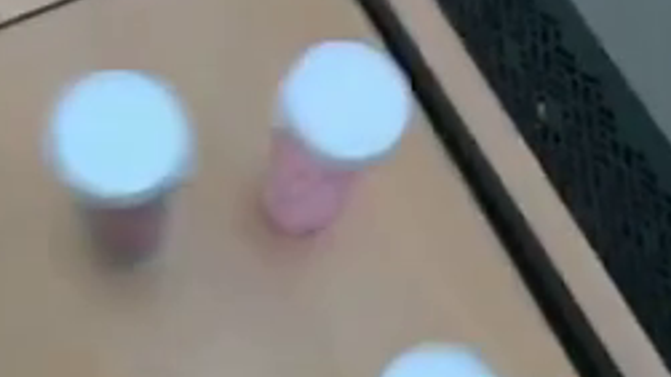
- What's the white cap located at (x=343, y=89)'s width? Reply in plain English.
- Measured across, the white cap located at (x=343, y=89) comes to 2.6 centimeters.
